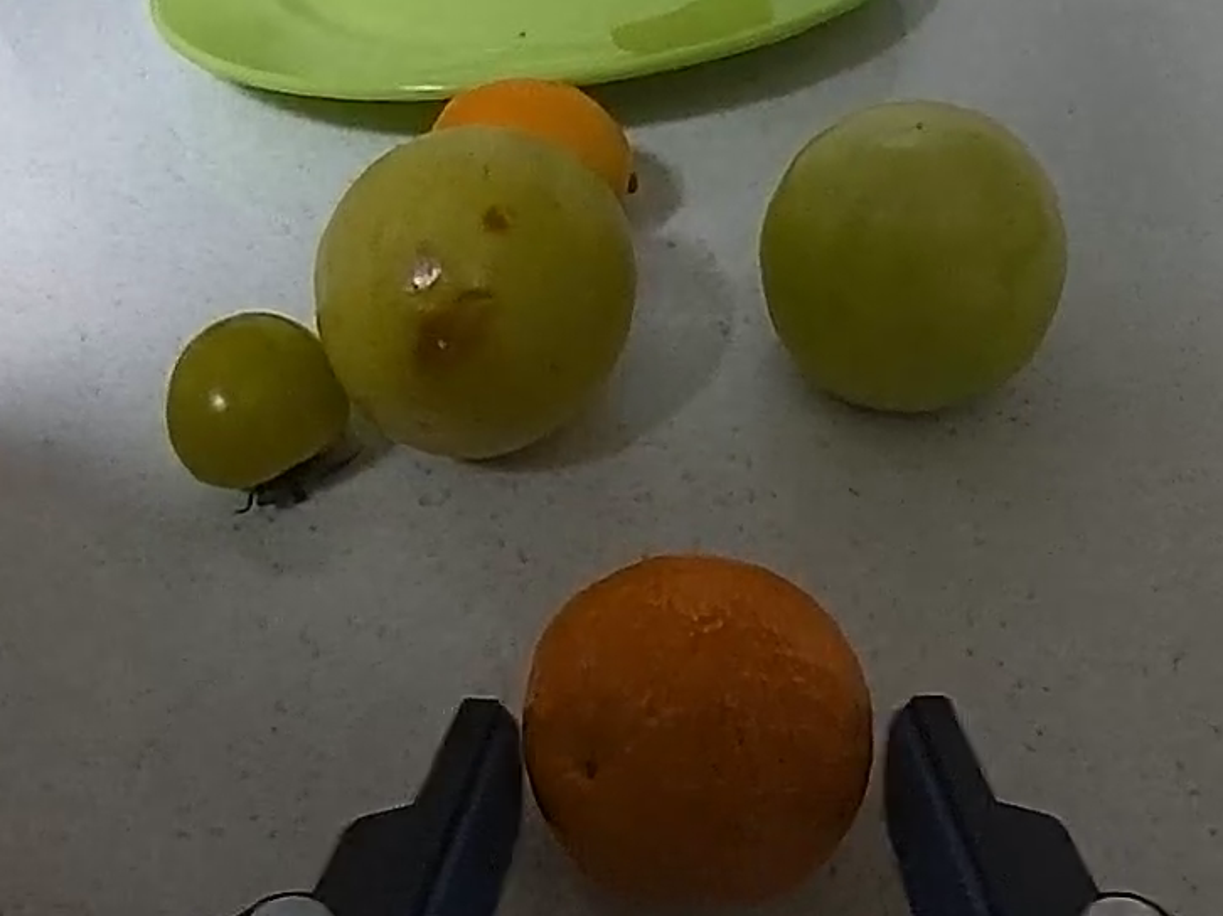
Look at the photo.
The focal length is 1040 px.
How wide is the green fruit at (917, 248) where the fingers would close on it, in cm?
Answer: Around 5 cm across.
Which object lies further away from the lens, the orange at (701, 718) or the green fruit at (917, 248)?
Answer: It would be the green fruit.
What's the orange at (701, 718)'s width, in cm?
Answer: I'd say 4 cm.
